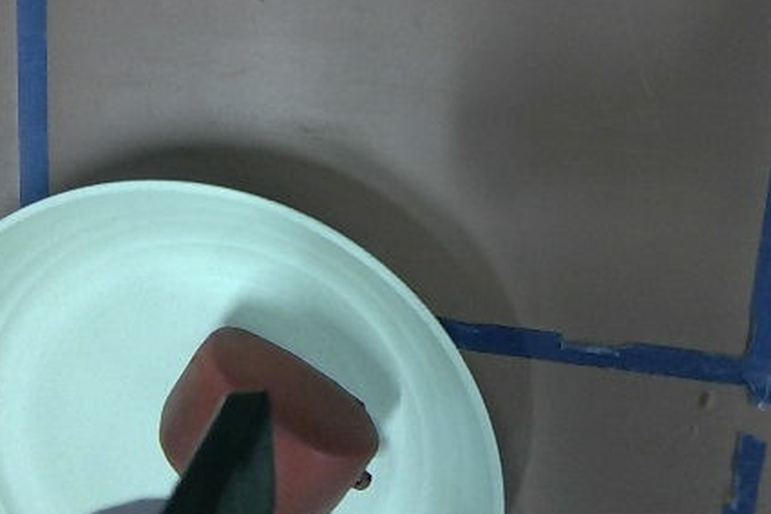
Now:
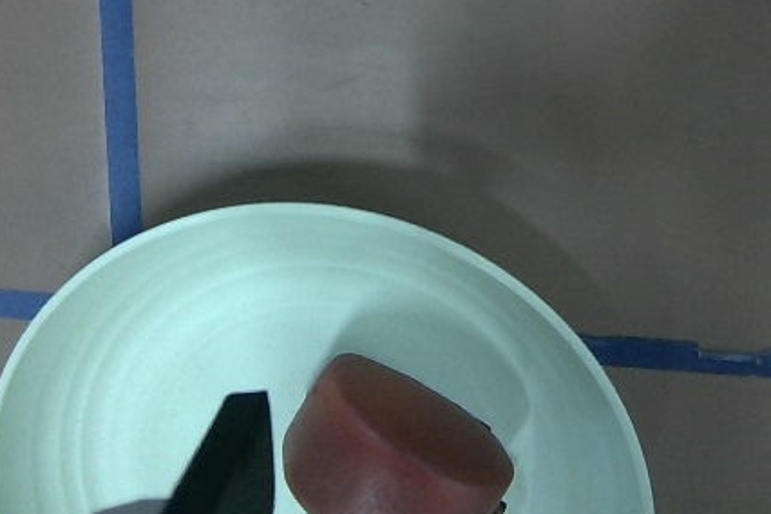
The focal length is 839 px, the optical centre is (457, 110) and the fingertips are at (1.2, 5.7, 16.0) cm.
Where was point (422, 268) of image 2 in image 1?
[305, 251]
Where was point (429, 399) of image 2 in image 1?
[306, 373]
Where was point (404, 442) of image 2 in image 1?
[276, 412]
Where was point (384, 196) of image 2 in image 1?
[271, 181]
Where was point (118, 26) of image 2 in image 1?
[33, 9]
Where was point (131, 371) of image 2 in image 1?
[31, 333]
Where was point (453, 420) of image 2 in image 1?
[326, 394]
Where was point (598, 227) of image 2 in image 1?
[470, 221]
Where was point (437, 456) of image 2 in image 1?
[306, 427]
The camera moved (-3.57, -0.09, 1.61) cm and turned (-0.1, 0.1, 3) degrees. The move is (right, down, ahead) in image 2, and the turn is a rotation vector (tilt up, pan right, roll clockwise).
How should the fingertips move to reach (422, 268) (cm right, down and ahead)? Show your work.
Match in image 1: (305, 251)
Lens distortion: small
With the camera's turn undone = (305, 251) rotated by (0.1, -0.1, -3) degrees = (311, 257)
Shift in x = 311 - 422 = -111 px
Pixels from centre = 311 - 457 = -146 px
Depth = (focal length · move right - pixels from centre · move ahead) / shift = (839 · (-3.57) - (-146) · 1.61) / (-111) = (-2995.23 - (-235.06)) / (-111) = -2760.17 / (-111) = 24.9 cm
Right of the camera = (x - centre x) · depth / focal length = (422 - 457) · 24.9 / 839 = -1.0 cm
Down from the camera = (y - centre y) · depth / focal length = (268 - 110) · 24.9 / 839 = 4.7 cm
From the fingertips = (right, down, depth) - fingertips = (-1.0, 4.7, 24.9) - (1.2, 5.7, 16.0) = (-2.2, -1.0, 8.9) cm
Between the fingers? no
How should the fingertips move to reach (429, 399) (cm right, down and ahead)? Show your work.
Match in image 1: (306, 373)
Lens distortion: small
With the camera's turn undone = (306, 373) rotated by (0.1, -0.1, -3) degrees = (319, 379)
Shift in x = 319 - 429 = -110 px
Pixels from centre = 319 - 457 = -138 px
Depth = (focal length · move right - pixels from centre · move ahead) / shift = (839 · (-3.57) - (-138) · 1.61) / (-110) = (-2995.23 - (-222.18)) / (-110) = -2773.05 / (-110) = 25.2 cm
Right of the camera = (x - centre x) · depth / focal length = (429 - 457) · 25.2 / 839 = -0.8 cm
Down from the camera = (y - centre y) · depth / focal length = (399 - 110) · 25.2 / 839 = 8.7 cm
From the fingertips = (right, down, depth) - fingertips = (-0.8, 8.7, 25.2) - (1.2, 5.7, 16.0) = (-2.0, 3.0, 9.2) cm
Between the fingers? no
